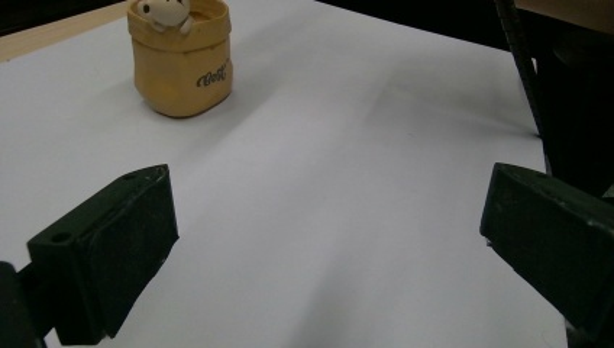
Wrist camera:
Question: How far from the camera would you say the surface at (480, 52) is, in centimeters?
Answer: Roughly 45.5 centimeters from the viewpoint.

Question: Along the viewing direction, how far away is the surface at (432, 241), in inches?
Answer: Around 8.3 inches.

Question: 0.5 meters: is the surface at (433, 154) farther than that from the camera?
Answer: No.

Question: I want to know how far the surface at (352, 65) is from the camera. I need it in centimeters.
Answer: 37.8 centimeters.

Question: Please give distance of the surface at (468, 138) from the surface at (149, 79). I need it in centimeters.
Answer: 28.7 centimeters

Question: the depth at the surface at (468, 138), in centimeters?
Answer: About 29.9 centimeters.

